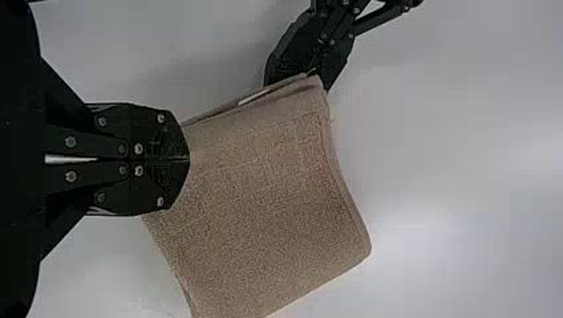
**Looking at this photo, what's the depth of the towel located at (266, 212)? No need to be exact. Reply in plain English.**
Estimated at 24 centimetres.

**Looking at this photo, what's the depth of the spot at (352, 168)? No need to be exact. Reply in plain English.**
Estimated at 31 centimetres.

**Looking at this photo, what's the depth of the spot at (531, 232)? No need to be exact. Reply in plain English.**
Estimated at 43 centimetres.

